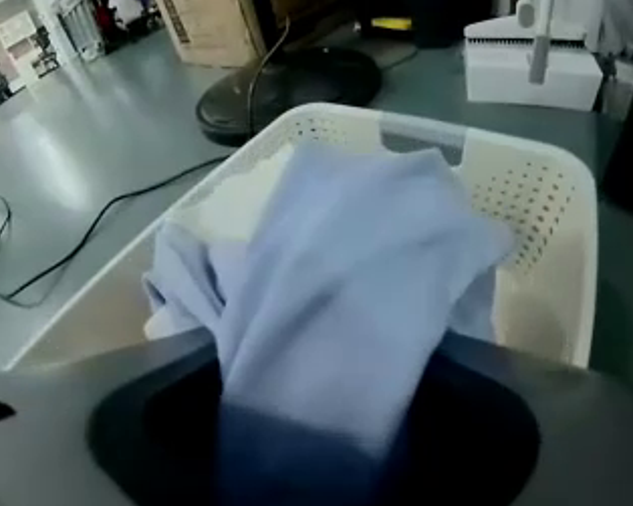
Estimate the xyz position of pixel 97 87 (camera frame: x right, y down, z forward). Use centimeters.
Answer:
(-105.7, -72.5, 110.9)

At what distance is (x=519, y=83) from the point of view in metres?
0.39

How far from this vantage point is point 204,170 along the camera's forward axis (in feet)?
1.56

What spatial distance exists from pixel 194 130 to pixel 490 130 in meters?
0.57

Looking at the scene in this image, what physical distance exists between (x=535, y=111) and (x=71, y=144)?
3.763 feet

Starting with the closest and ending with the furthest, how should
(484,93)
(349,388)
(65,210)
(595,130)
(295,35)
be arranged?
1. (349,388)
2. (595,130)
3. (484,93)
4. (65,210)
5. (295,35)

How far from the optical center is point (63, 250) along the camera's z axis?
42.7 centimetres

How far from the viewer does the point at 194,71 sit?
0.87 metres

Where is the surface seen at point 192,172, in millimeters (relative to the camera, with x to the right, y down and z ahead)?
(-213, -131, 483)

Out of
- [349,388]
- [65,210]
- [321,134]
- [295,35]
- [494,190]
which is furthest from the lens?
[295,35]

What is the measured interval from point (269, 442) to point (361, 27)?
0.99 meters

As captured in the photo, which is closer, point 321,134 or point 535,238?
point 535,238

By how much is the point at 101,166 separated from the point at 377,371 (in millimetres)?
733

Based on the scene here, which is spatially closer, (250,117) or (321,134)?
(321,134)

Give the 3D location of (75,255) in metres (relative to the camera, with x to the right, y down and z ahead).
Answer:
(-0.377, 0.022, 0.414)

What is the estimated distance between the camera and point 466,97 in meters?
0.46

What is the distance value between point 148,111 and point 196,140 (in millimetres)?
328

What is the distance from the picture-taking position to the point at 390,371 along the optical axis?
0.251 feet

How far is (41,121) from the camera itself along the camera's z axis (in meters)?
1.01

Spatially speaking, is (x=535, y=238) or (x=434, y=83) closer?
(x=535, y=238)

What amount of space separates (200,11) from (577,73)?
3.062 ft

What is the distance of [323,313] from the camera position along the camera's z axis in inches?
3.13

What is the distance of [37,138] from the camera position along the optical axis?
872 millimetres
